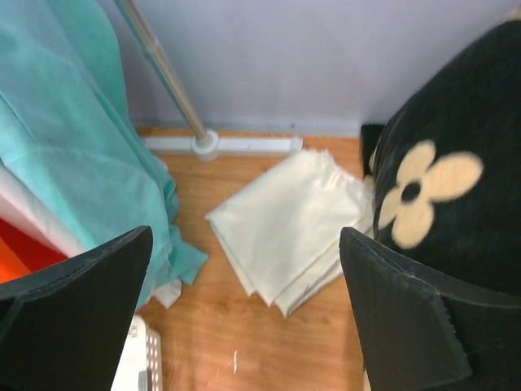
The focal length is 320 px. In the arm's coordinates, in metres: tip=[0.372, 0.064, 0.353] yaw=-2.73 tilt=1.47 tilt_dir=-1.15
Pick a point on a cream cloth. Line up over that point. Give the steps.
Cream cloth: pixel (278, 228)
Going straight down, the gripper lands at: (289, 348)
Error right in the picture ≈ -0.009 m
Error up in the picture ≈ 0.173 m
Picture right, in the arm's axes = (cos(yaw), sin(yaw)) = (cos(-2.73), sin(-2.73)) = (-0.916, -0.400)
Picture up, in the arm's axes = (-sin(yaw), cos(yaw)) = (0.400, -0.916)
Move = error right × picture right + error up × picture up = -0.009 × (-0.916, -0.400) + 0.173 × (0.400, -0.916) = (0.077, -0.155) m
Goal = tip + move = (0.372, 0.064) + (0.077, -0.155) = (0.449, -0.091) m
Distance to move = √(0.077² + (-0.155)²) = 0.173 m
Lined up before the move (within 0.02 m)? 0.173 ≥ 0.02, so no
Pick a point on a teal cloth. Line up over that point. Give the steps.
Teal cloth: pixel (71, 144)
Going straight down, the gripper lands at: (289, 348)
Error right in the picture ≈ -0.138 m
Error up in the picture ≈ 0.095 m
Picture right, in the arm's axes = (cos(yaw), sin(yaw)) = (cos(-2.73), sin(-2.73)) = (-0.916, -0.400)
Picture up, in the arm's axes = (-sin(yaw), cos(yaw)) = (0.400, -0.916)
Move = error right × picture right + error up × picture up = -0.138 × (-0.916, -0.400) + 0.095 × (0.400, -0.916) = (0.164, -0.032) m
Goal = tip + move = (0.372, 0.064) + (0.164, -0.032) = (0.536, 0.032) m
Distance to move = √(0.164² + (-0.032)²) = 0.167 m
Lined up before the move (within 0.02 m)? 0.167 ≥ 0.02, so no
